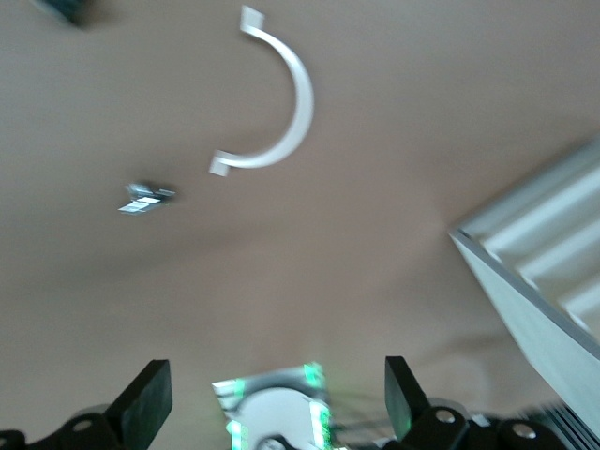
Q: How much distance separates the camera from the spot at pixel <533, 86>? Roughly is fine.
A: 48 cm
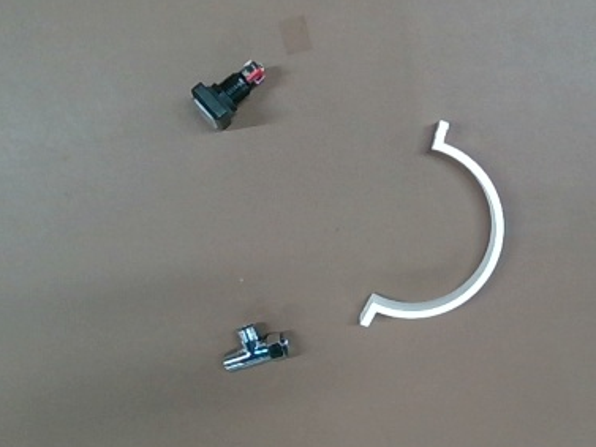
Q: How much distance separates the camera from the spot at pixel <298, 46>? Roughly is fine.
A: 54 cm
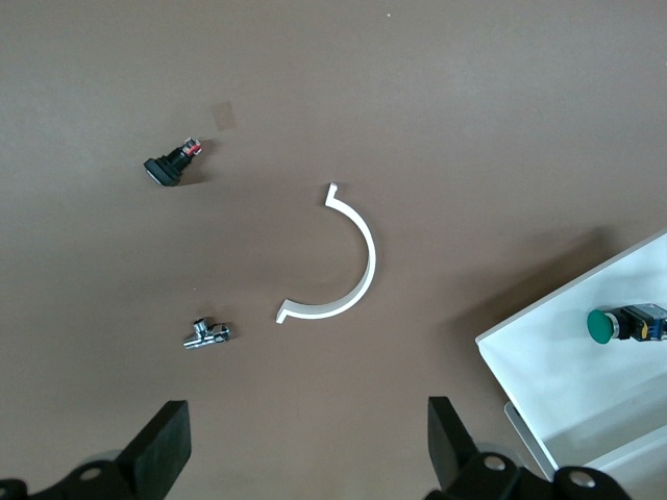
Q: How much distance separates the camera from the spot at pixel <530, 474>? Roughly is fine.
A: 11 cm
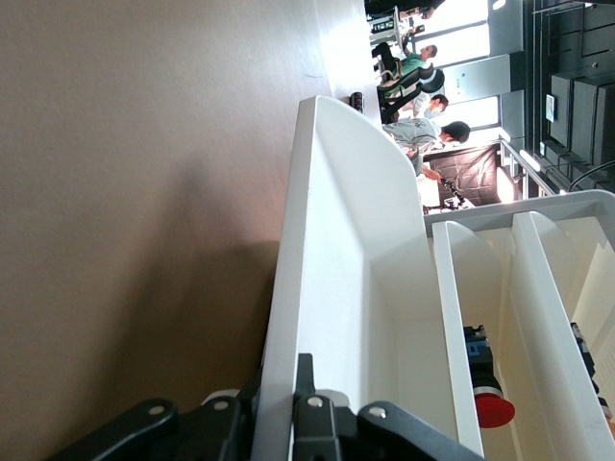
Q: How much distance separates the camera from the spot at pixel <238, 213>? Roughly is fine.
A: 29 cm
